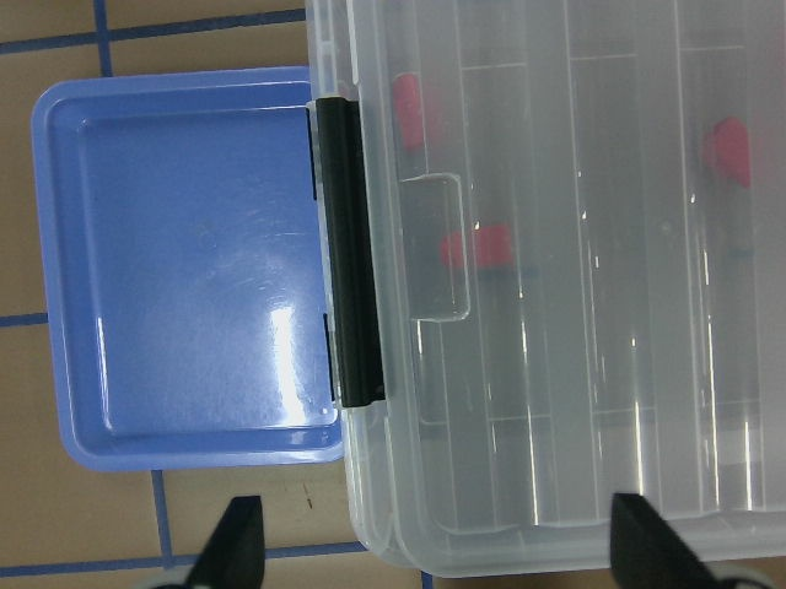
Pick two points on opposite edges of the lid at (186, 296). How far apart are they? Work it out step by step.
Physical size ≈ 33.5 cm
Endpoints: (167, 75), (202, 465)
Apparent size = √((202 - 167)² + (465 - 75)²) = 392 px
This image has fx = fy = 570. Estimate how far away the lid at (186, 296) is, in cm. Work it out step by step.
Depth = focal length · physical size / apparent size = 570 · 33.5 / 392 = 48.7 cm
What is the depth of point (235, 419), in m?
0.515
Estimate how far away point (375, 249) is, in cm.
33.2
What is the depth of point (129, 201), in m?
0.505
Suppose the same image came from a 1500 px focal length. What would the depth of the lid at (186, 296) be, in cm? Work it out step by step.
Depth = focal length · physical size / apparent size = 1500 · 33.5 / 392 = 128.2 cm
